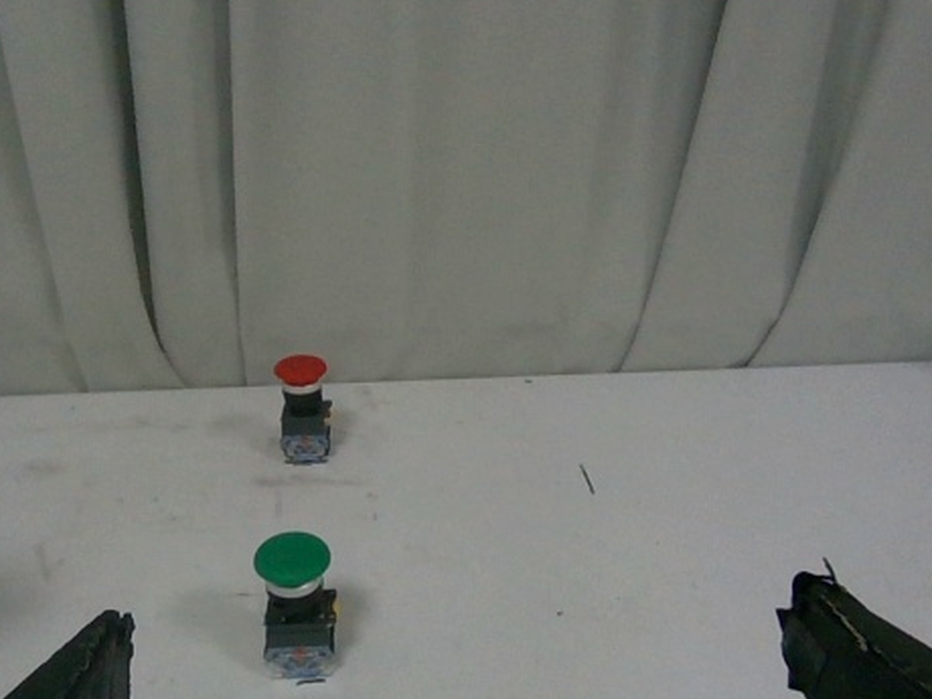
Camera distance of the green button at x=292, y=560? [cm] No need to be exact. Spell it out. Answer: Forty centimetres.
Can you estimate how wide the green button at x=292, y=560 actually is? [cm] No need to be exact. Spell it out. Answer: Four centimetres.
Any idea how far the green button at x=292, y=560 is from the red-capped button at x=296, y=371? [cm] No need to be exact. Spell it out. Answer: Twenty-one centimetres.
